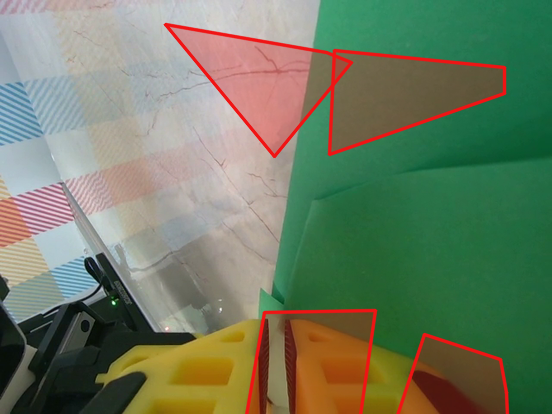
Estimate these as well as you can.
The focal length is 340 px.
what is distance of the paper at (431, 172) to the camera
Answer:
approx. 4.8 cm
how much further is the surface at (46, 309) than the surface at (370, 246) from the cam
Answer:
approx. 62.6 cm
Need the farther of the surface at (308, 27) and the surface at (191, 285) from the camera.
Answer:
the surface at (191, 285)
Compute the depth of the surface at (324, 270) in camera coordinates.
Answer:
approx. 7.4 cm
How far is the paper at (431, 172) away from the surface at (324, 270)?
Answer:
approx. 3.4 cm
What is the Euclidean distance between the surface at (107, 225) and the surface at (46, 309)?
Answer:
approx. 50.4 cm
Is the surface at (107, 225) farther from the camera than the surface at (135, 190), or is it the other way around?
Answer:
the surface at (107, 225)
